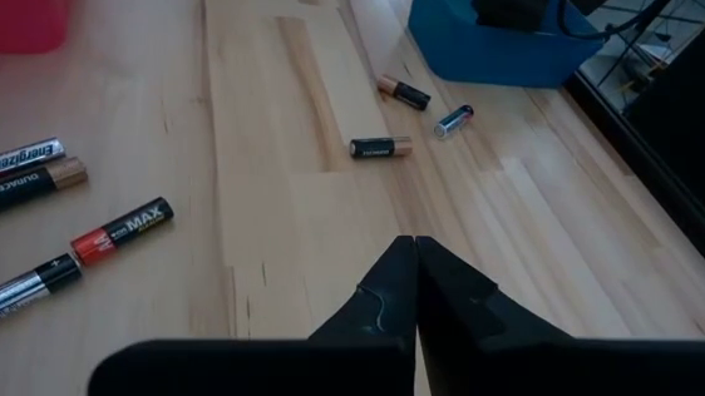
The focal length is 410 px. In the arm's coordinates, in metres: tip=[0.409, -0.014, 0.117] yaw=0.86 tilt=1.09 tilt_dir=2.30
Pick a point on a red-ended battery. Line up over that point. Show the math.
Red-ended battery: at (94, 247)
Where the gripper would land: (330, 384)
Error right in the picture: about -0.127 m
Error up in the picture: about 0.051 m
Picture right, in the arm's axes = (cos(yaw), sin(yaw)) = (cos(0.86), sin(0.86)) = (0.652, 0.758)
Picture up, in the arm's axes = (-sin(yaw), cos(yaw)) = (-0.758, 0.652)
Move = error right * picture right + error up * picture up = -0.127 * (0.652, 0.758) + 0.051 * (-0.758, 0.652) = (-0.121, -0.063) m
Target = tip + move = (0.409, -0.014) + (-0.121, -0.063) = (0.288, -0.077) m
Length of the move = sqrt((-0.121)^2 + (-0.063)^2) = 0.136 m
Lined up to begin with (within 0.02 m)? 0.136 >= 0.02, so no
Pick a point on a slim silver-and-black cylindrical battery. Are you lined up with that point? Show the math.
Slim silver-and-black cylindrical battery: at (35, 285)
Where the gripper would land: (330, 384)
Error right in the picture: about -0.143 m
Error up in the picture: about 0.028 m
Picture right, in the arm's axes = (cos(yaw), sin(yaw)) = (cos(0.86), sin(0.86)) = (0.652, 0.758)
Picture up, in the arm's axes = (-sin(yaw), cos(yaw)) = (-0.758, 0.652)
Move = error right * picture right + error up * picture up = -0.143 * (0.652, 0.758) + 0.028 * (-0.758, 0.652) = (-0.114, -0.090) m
Target = tip + move = (0.409, -0.014) + (-0.114, -0.090) = (0.295, -0.104) m
Length of the move = sqrt((-0.114)^2 + (-0.090)^2) = 0.145 m
Lined up (within 0.02 m)? 0.145 >= 0.02, so no
